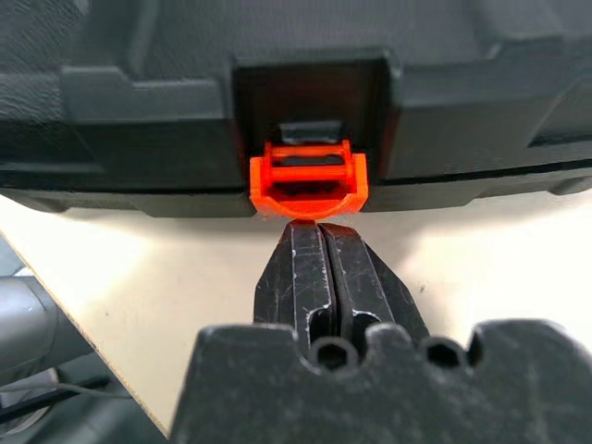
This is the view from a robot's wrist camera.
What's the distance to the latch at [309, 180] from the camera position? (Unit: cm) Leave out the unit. 8.8
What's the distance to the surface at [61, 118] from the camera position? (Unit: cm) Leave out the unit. 7.7
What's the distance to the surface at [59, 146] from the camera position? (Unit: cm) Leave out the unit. 8.6
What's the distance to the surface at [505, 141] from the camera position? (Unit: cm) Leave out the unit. 8.5
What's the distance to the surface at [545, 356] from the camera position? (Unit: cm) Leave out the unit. 4.8
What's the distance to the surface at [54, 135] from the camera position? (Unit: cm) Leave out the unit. 8.2
